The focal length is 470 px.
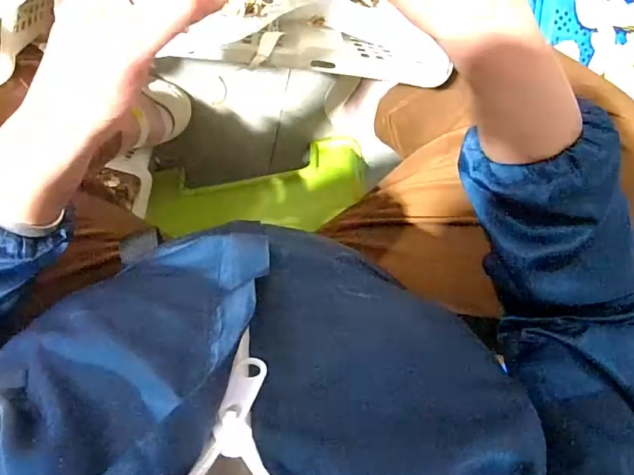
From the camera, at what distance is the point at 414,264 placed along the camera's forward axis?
0.381 meters

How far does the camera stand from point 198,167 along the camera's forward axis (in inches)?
30.81

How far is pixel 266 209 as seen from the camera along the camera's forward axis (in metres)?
0.685

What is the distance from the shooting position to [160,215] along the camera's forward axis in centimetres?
73.1

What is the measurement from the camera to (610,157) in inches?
8.34

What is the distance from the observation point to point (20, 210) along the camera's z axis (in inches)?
8.30

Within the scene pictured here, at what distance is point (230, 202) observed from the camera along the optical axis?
71.7 centimetres

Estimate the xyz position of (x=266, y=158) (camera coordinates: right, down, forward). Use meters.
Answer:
(-0.085, -0.135, 0.798)

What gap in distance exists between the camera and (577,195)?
211 mm

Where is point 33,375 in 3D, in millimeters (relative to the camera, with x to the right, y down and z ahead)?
(-99, 47, 139)

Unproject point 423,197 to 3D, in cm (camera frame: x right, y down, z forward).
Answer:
(9.0, -3.4, 39.1)

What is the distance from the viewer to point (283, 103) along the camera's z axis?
74.6 centimetres
